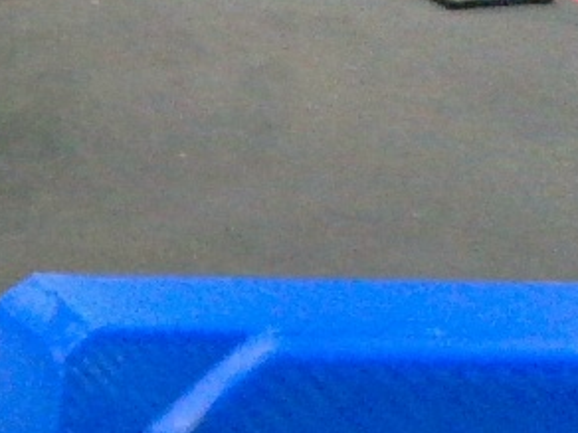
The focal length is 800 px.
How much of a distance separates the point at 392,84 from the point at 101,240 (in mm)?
390

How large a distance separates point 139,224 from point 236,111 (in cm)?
20.9

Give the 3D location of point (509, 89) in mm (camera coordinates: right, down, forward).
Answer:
(215, -124, 806)

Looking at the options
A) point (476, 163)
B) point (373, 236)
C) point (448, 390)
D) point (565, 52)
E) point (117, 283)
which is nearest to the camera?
point (448, 390)

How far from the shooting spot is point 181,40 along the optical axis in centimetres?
85.0

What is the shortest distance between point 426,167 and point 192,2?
453 mm

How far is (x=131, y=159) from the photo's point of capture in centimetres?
60.6

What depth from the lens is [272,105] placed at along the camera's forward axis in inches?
28.35

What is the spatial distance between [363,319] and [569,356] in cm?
1.8

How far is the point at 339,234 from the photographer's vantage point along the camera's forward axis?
541 mm

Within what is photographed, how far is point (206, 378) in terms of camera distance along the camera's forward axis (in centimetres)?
6.3

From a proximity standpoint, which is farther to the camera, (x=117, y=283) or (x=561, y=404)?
(x=117, y=283)

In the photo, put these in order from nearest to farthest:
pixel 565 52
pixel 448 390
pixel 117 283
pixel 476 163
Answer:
pixel 448 390 < pixel 117 283 < pixel 476 163 < pixel 565 52

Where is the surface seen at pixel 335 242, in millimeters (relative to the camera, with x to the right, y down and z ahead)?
(30, 17, 533)

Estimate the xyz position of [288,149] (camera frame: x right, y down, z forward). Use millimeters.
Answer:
(-2, -54, 648)

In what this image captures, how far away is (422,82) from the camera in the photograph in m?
0.808

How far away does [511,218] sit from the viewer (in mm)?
582

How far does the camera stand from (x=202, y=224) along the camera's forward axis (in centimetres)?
53.4

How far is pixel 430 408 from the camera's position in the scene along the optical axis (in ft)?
0.228

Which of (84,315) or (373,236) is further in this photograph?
(373,236)

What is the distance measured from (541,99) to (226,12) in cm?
37.4

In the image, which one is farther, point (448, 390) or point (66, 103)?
point (66, 103)
